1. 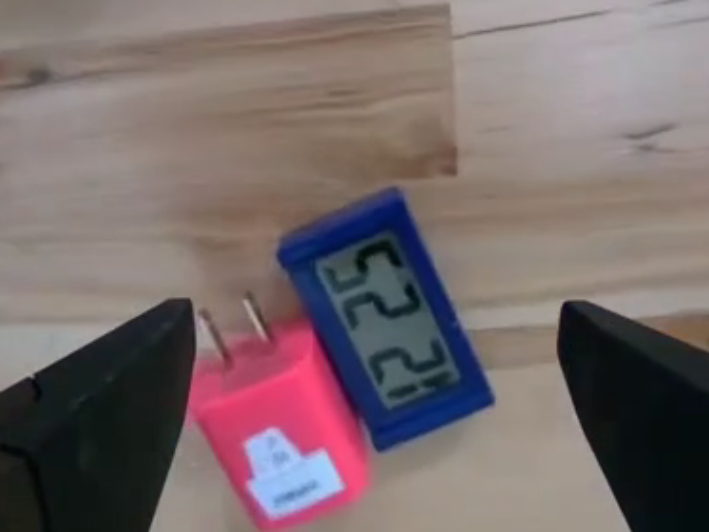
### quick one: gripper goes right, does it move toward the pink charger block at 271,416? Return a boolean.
False

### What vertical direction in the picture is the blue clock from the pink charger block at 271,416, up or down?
Up.

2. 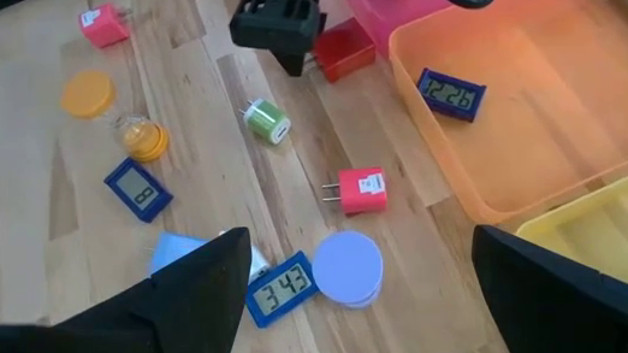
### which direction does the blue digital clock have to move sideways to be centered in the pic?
Left.

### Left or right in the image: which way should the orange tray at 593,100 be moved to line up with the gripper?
Left.

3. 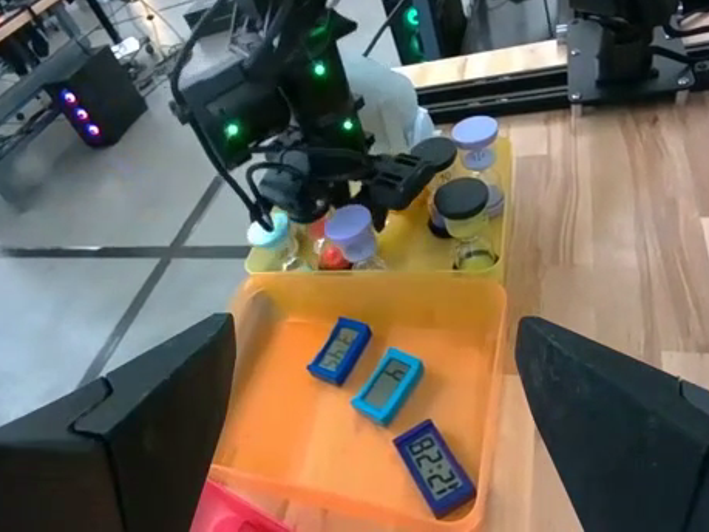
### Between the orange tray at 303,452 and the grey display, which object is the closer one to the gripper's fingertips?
The grey display.

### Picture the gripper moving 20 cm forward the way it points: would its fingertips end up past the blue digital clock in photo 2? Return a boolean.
False

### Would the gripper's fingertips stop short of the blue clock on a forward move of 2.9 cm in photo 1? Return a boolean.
True

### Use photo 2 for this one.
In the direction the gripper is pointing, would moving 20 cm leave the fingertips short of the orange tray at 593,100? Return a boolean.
True

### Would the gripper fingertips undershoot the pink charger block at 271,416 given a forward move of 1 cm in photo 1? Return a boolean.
True

